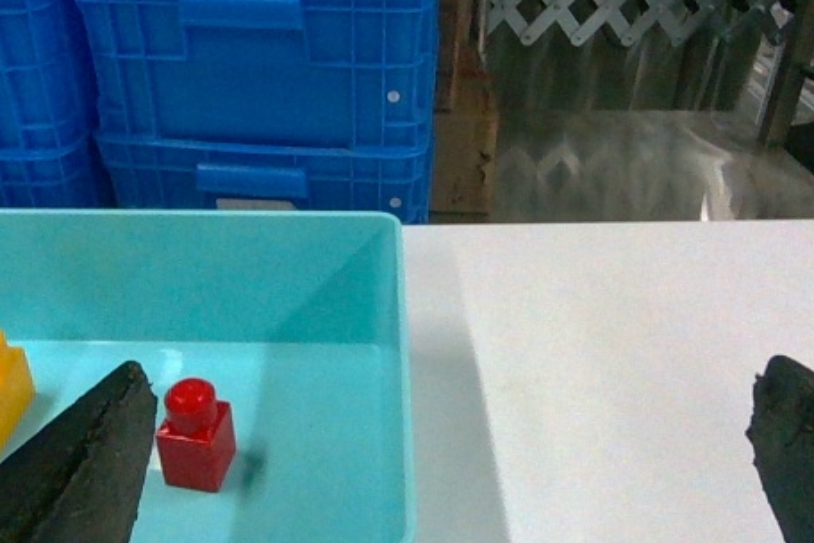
For the quickest grab of the small glossy red plastic block near [195, 436], should the gripper parked at the right or left edge of the picture be used?
=> Left
From the camera's perspective, if the gripper moves sideways to knock the small glossy red plastic block near [195, 436] aside, is the gripper side farthest from the small glossy red plastic block near [195, 436] its right or left?
=> Right
